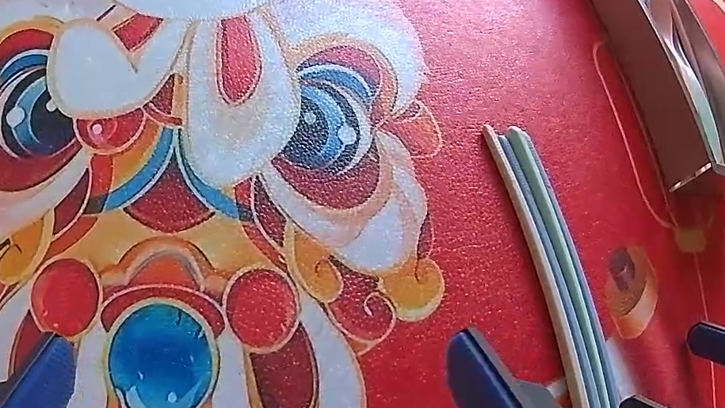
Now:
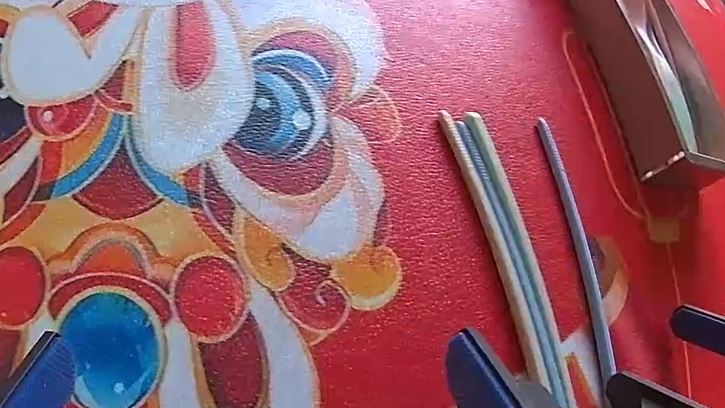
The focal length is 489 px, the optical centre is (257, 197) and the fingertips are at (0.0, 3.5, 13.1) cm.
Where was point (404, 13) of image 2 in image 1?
[442, 27]
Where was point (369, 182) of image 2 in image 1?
[413, 196]
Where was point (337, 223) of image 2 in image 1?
[383, 236]
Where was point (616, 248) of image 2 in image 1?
[646, 258]
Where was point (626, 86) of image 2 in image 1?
[654, 97]
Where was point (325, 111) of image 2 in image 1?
[369, 125]
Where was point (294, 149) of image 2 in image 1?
[341, 163]
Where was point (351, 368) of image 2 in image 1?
[397, 378]
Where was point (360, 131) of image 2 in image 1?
[404, 145]
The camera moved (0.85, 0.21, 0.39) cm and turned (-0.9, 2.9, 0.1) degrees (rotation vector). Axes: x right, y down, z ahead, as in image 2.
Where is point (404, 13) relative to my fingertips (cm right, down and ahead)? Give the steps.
In image 1: (442, 27)
Lens distortion: too large to triangulate
Depth ≈ 22.1 cm
Right of the camera ≈ 7.3 cm
Down from the camera ≈ -9.1 cm
Offset = (right, down, depth) - fingertips = (7.3, -9.1, 22.1) - (0.0, 3.5, 13.1) = (7.3, -12.6, 9.0) cm
Between the fingers? no
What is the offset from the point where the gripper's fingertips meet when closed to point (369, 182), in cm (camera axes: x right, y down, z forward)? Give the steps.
In image 1: (413, 196)
Lens distortion: too large to triangulate
Depth ≈ 17.9 cm
Right of the camera = (x - centre x) * depth / focal length = (369 - 257) * 17.9 / 489 = 4.1 cm
Down from the camera = (y - centre y) * depth / focal length = (182 - 197) * 17.9 / 489 = -0.5 cm
Offset = (right, down, depth) - fingertips = (4.1, -0.5, 17.9) - (0.0, 3.5, 13.1) = (4.1, -4.0, 4.8) cm
Between the fingers? no
